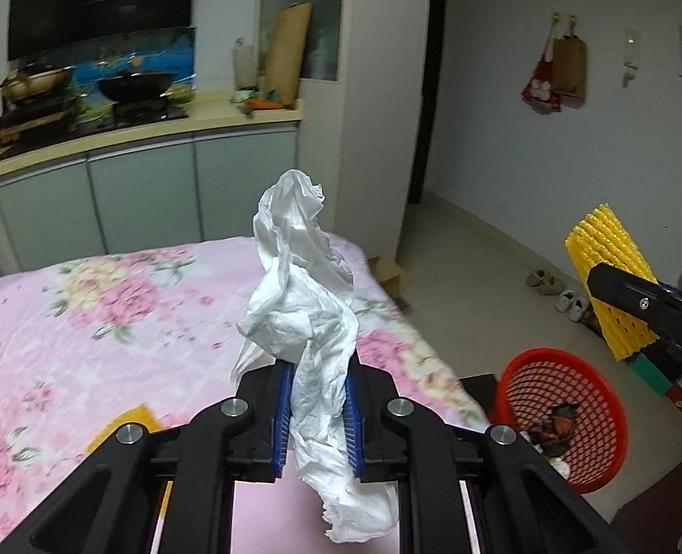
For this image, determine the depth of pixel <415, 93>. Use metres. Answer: 0.976
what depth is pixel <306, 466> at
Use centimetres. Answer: 8.6
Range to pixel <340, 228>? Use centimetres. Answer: 113.0
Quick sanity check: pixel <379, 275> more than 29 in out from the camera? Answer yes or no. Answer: Yes
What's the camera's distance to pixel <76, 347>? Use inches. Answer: 10.8
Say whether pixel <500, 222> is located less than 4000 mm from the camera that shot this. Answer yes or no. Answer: Yes
